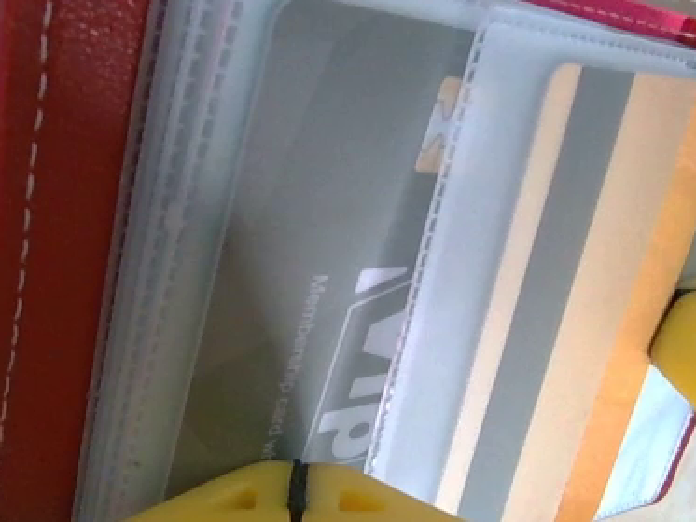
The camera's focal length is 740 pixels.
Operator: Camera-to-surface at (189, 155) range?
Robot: 6.6 centimetres
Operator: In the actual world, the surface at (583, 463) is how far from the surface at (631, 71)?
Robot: 7.3 centimetres
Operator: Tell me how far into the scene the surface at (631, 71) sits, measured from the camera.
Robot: 9.7 centimetres
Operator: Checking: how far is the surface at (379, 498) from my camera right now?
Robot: 8.1 centimetres
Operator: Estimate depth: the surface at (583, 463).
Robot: 13.6 centimetres
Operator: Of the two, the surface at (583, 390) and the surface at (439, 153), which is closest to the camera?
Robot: The surface at (439, 153)
